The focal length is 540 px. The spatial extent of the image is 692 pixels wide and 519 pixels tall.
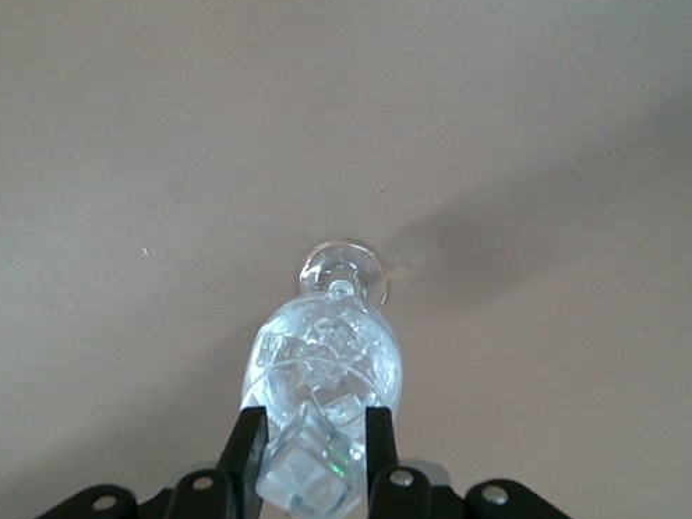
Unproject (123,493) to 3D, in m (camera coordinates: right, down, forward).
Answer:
(-0.046, 0.049, 0.114)

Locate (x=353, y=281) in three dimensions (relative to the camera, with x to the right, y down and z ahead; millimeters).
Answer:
(6, 16, 416)

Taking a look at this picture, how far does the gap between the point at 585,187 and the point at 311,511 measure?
1.051 feet

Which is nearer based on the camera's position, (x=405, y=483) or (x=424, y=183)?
(x=405, y=483)

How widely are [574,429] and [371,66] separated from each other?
32.6 centimetres

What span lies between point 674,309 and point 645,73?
0.579 feet

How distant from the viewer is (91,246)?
425mm

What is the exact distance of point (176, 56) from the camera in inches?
15.00

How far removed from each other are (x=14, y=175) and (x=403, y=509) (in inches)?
16.59

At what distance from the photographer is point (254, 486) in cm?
13.9

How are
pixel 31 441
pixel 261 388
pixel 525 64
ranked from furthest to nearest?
pixel 31 441 → pixel 525 64 → pixel 261 388

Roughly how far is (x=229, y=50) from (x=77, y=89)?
0.389ft

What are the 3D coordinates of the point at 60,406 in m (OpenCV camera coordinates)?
(-0.245, 0.126, 0.466)

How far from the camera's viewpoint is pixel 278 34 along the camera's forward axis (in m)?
0.37

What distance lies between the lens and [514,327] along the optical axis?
1.371 ft

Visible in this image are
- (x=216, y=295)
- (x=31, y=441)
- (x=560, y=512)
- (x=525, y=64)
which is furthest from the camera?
(x=31, y=441)

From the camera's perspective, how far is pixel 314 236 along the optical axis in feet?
1.34

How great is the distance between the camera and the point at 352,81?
377 millimetres

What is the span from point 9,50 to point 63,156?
8.3 centimetres

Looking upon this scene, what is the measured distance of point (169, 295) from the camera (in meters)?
0.43

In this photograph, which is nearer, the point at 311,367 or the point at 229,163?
the point at 311,367

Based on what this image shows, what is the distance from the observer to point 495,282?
1.342 feet
